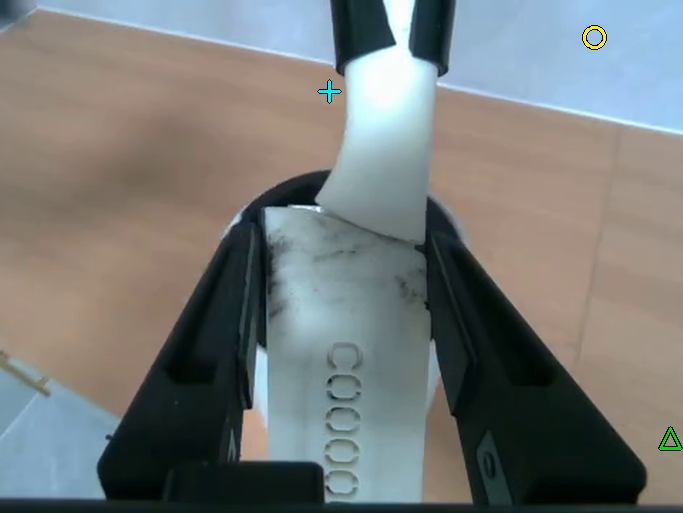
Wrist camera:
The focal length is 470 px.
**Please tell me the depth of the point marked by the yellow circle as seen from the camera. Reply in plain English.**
The camera depth at the point marked by the yellow circle is 582mm.

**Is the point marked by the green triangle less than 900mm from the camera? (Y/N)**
Y.

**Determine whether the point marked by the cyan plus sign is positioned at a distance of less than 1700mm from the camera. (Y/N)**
Y.

